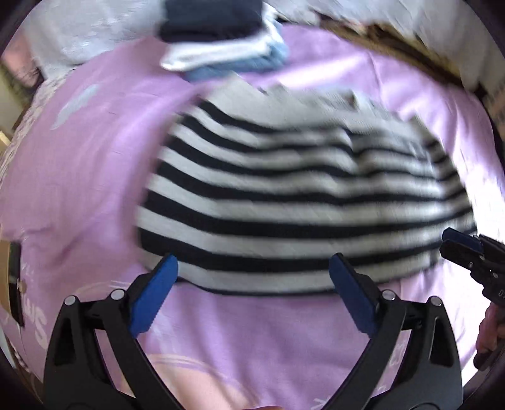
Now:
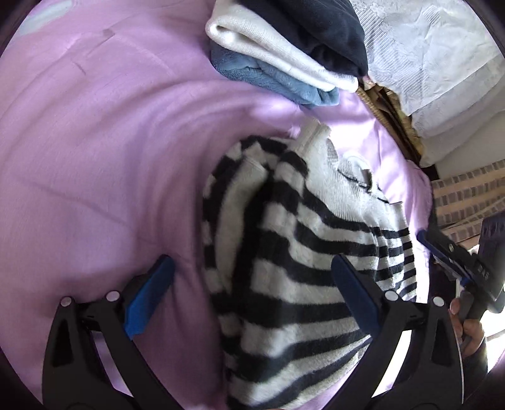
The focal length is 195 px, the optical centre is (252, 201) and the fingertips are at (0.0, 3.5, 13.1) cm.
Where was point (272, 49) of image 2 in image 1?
[202, 55]
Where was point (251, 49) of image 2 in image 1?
[193, 62]
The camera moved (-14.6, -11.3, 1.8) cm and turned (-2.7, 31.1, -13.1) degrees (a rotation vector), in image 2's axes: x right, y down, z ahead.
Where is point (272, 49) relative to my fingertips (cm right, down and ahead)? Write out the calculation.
Match in image 1: (202, 55)
Lens distortion: too large to triangulate
Depth ≈ 14.1 cm
Right of the camera ≈ 1.9 cm
Down from the camera ≈ -14.3 cm
From the fingertips = (right, down, depth) − fingertips = (1.9, -14.3, 14.1) − (0.0, 3.5, 13.1) = (1.9, -17.8, 1.0) cm
If I closed now, would that point be between the fingertips? no
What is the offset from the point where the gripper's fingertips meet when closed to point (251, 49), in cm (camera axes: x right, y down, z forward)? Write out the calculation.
Match in image 1: (193, 62)
Lens distortion: too large to triangulate
Depth ≈ 14.2 cm
Right of the camera ≈ -0.1 cm
Down from the camera ≈ -14.2 cm
From the fingertips = (right, down, depth) − fingertips = (-0.1, -14.2, 14.2) − (0.0, 3.5, 13.1) = (-0.1, -17.7, 1.1) cm
If I closed now, would that point be between the fingertips? no
